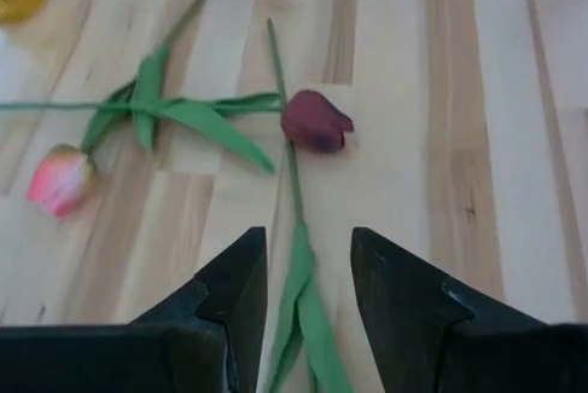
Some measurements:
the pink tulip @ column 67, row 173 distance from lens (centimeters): 25.3
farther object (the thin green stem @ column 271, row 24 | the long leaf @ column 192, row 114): thin green stem
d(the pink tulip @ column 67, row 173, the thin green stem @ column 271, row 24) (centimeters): 19.3
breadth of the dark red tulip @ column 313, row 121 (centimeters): 4.5
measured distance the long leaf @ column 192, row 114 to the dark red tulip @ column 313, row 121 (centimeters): 8.7
